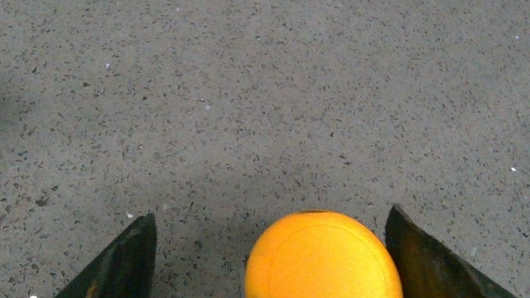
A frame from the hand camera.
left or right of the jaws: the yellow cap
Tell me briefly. Relative to the end effector, the yellow cap falls on the right.
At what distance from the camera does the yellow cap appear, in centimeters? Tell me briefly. In camera coordinates, the yellow cap has a depth of 7.8 centimetres.
